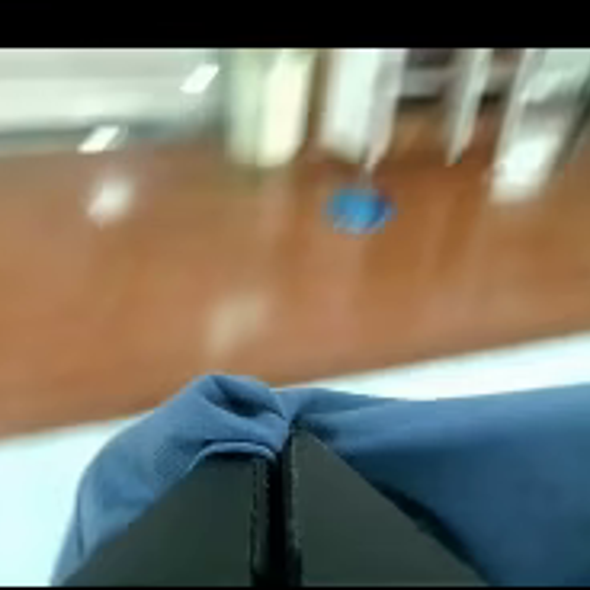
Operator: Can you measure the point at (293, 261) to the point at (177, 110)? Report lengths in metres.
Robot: roughly 0.77 metres
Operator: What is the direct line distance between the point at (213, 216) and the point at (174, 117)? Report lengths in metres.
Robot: Roughly 0.51 metres.
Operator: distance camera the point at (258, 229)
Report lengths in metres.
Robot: It's roughly 2.12 metres from the lens.
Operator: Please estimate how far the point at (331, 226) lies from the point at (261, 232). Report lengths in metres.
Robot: Straight line: 0.21 metres.
